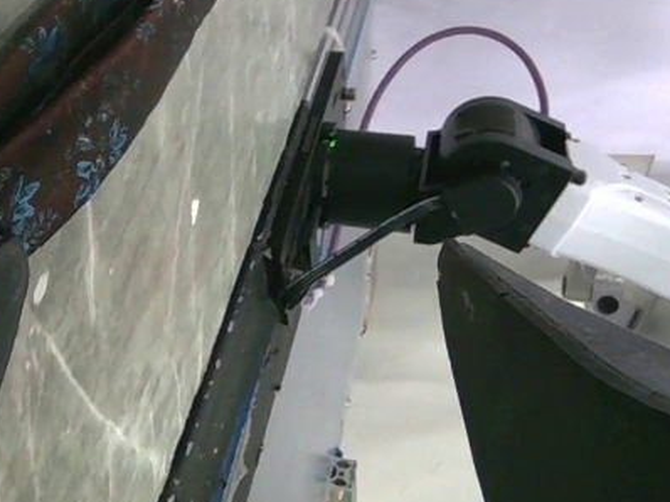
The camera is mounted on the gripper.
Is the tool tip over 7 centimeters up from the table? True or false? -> false
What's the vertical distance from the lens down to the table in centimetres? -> The camera is 9.4 centimeters above the table.
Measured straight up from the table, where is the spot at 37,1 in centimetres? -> The spot at 37,1 is 0.0 centimeters above the table.
